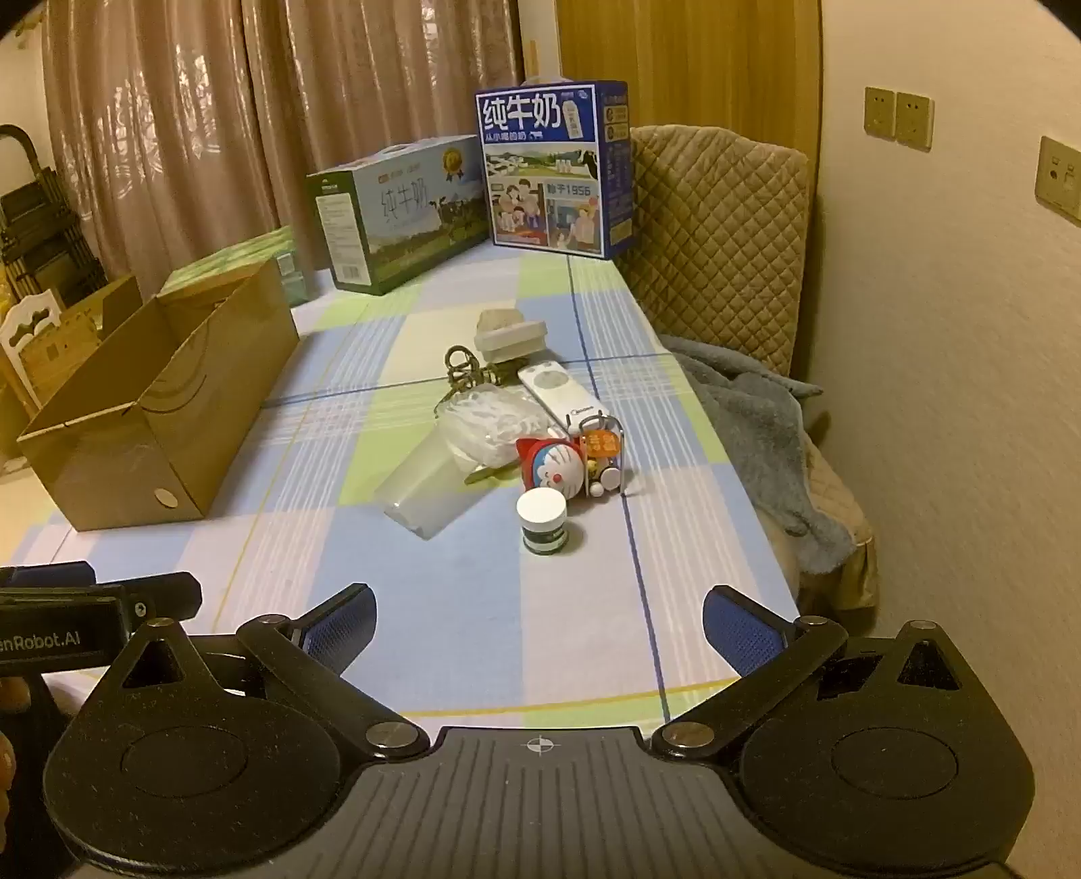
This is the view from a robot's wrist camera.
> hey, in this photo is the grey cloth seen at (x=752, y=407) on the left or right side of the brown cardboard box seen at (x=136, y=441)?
Right.
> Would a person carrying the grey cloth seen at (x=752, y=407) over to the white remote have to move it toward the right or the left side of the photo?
Left.
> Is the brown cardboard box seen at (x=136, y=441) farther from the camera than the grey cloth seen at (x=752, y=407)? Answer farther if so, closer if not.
Closer.
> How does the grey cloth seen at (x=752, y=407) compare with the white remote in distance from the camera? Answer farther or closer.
Farther.
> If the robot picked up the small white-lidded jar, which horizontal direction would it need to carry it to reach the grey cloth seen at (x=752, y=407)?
Right.
